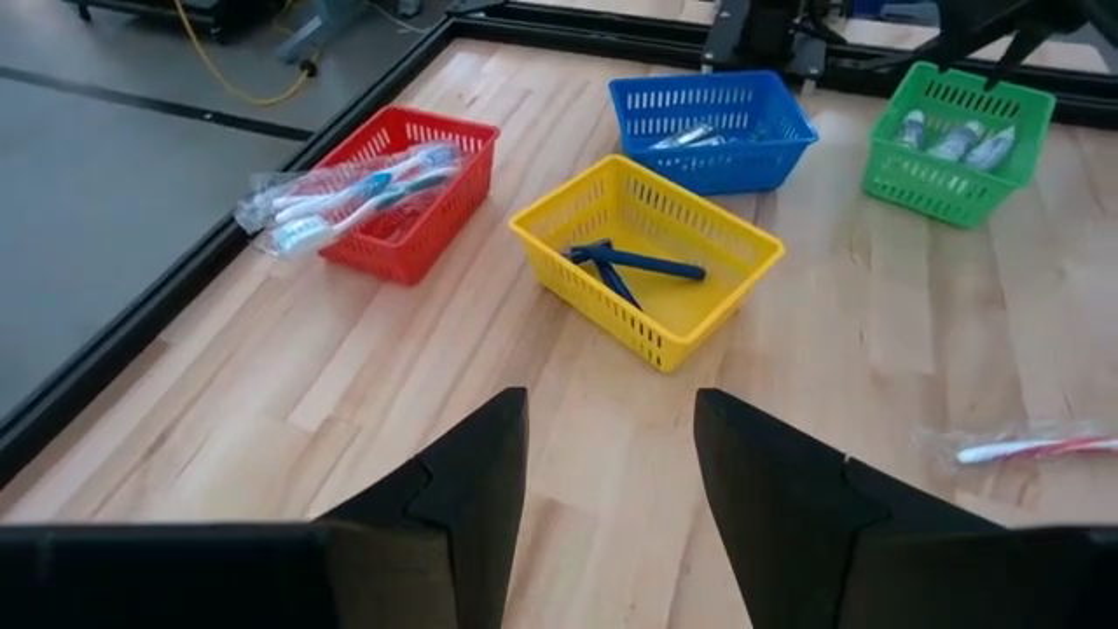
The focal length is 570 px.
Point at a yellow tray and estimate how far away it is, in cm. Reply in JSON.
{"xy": [619, 203], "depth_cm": 44.8}
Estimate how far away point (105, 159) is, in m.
1.995
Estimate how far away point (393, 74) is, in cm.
59.9
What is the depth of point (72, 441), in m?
0.347
